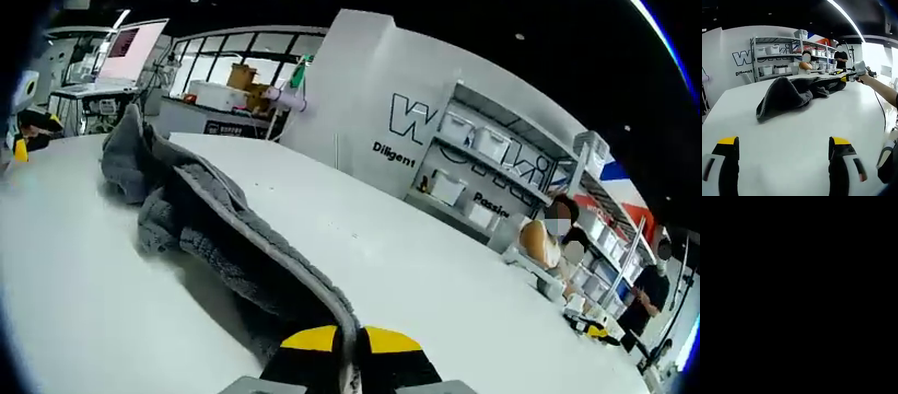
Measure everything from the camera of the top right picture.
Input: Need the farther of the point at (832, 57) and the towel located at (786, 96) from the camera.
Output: the point at (832, 57)
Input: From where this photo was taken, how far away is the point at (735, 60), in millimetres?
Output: 1819 mm
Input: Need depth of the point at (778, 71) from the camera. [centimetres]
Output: 232.2 cm
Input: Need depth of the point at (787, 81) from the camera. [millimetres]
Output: 263 mm
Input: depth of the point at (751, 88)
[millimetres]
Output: 660 mm
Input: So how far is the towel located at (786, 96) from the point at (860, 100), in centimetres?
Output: 35.5 cm
